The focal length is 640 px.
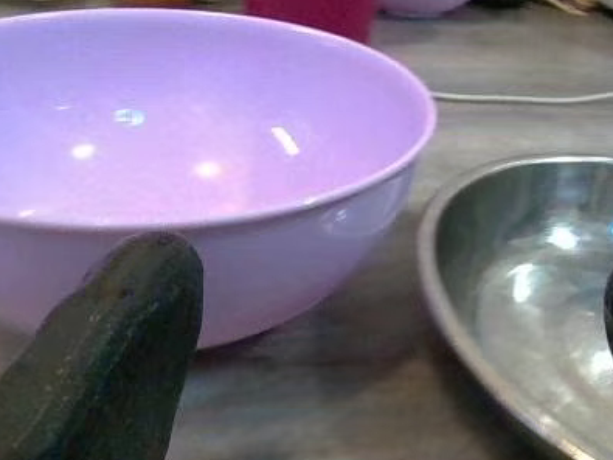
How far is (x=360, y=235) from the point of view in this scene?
0.435 feet

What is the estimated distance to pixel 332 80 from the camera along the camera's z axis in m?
0.201

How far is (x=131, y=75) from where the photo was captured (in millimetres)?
211

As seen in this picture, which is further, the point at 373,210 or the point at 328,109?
the point at 328,109

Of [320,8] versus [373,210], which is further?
[320,8]

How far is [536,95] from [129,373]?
1.080ft

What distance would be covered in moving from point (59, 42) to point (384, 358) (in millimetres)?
137

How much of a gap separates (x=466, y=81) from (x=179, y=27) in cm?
20.1

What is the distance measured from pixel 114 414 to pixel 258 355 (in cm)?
9.7

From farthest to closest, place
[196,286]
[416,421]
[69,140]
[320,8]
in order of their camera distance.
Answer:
[320,8], [69,140], [416,421], [196,286]

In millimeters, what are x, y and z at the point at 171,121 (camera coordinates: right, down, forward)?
(-44, -36, 214)

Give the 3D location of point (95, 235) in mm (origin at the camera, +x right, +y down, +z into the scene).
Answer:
(-34, 1, 105)

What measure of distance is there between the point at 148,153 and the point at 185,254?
0.124 metres

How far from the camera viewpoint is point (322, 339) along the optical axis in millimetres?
169

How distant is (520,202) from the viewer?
19.4 cm

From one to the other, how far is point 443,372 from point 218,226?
81 mm

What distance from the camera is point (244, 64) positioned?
21.4 cm

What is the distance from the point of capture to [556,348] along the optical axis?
0.168 meters

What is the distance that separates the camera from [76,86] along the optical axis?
203 mm

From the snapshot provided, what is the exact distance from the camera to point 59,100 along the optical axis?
20.0cm

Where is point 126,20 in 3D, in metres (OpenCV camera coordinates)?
(-0.058, -0.068, 0.210)

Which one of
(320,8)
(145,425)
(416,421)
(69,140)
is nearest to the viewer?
(145,425)
